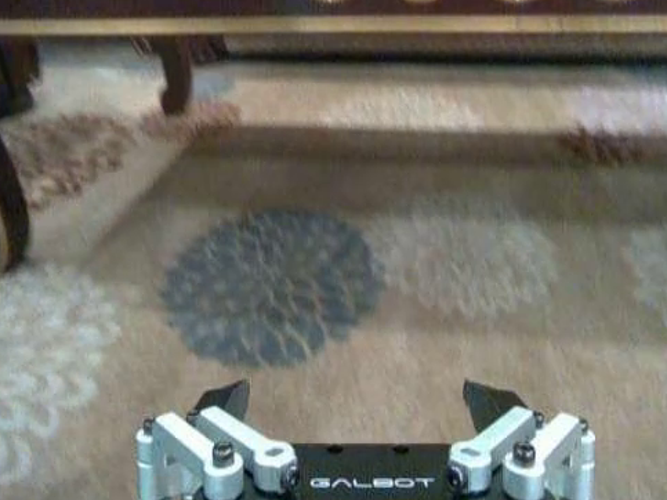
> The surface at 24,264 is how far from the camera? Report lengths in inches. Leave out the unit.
31.4
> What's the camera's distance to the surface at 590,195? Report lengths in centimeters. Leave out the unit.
90.5
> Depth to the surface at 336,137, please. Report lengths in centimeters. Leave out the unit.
117.4
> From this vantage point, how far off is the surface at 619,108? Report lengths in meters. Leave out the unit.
1.255
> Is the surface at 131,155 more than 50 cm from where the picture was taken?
Yes
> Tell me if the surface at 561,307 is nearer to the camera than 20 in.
No
